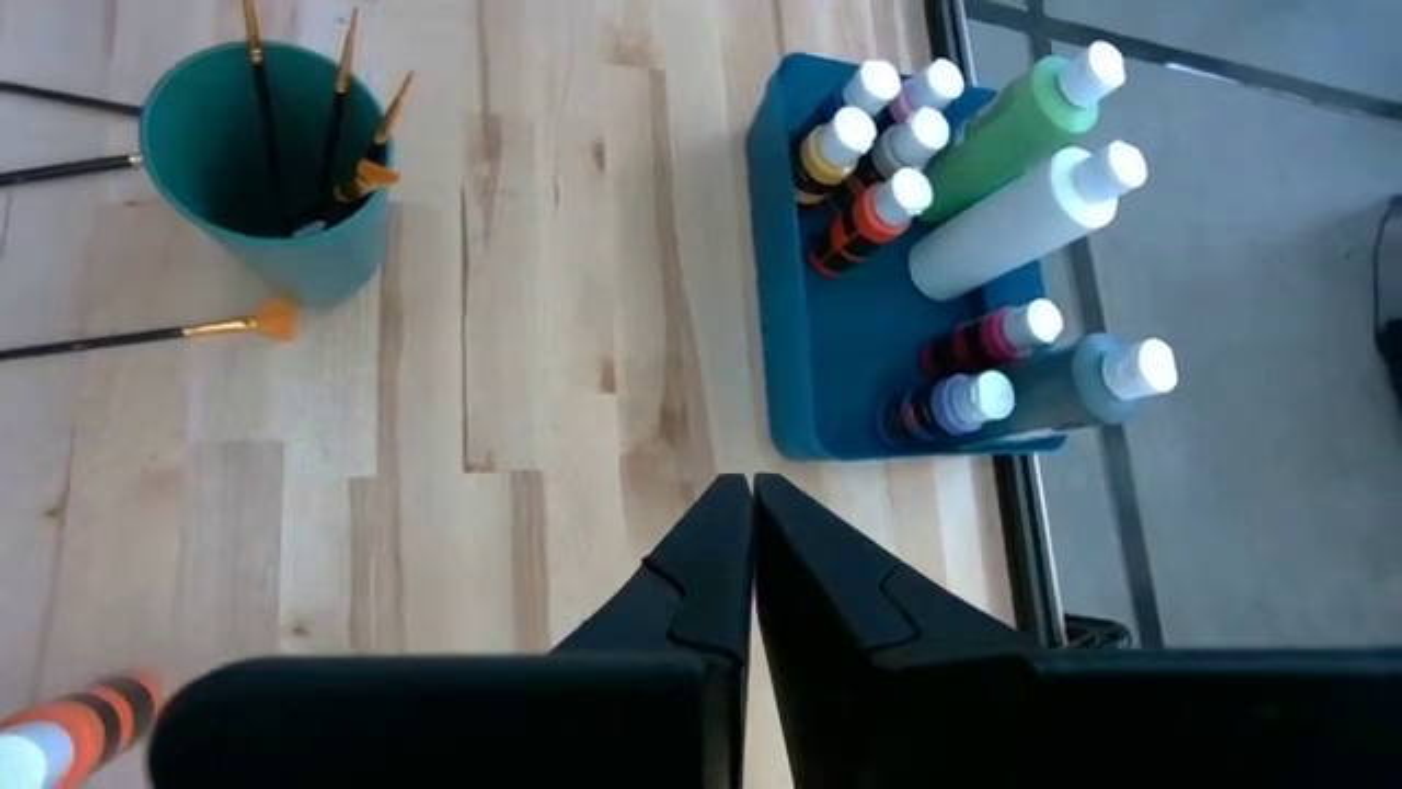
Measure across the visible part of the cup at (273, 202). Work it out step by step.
True span ≈ 12.1 cm
Edges: (214, 48), (313, 306)
Span in the image = √((313 - 214)² + (306 - 48)²) = 276 px
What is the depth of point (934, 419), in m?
0.422
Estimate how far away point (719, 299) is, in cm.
46.2
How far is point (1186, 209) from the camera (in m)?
1.956
